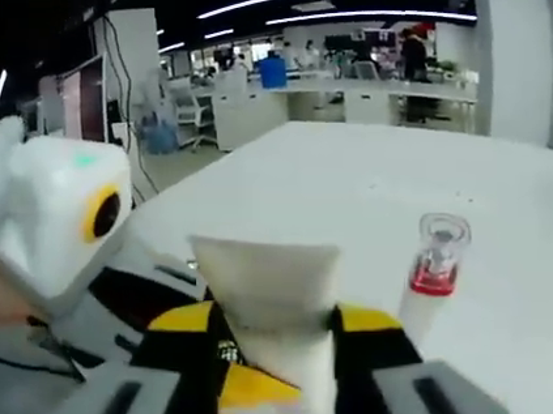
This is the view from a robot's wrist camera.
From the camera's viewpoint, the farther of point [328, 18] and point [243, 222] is point [328, 18].
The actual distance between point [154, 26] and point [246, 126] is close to 3.2 meters.
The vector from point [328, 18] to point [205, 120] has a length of 3.9 meters.
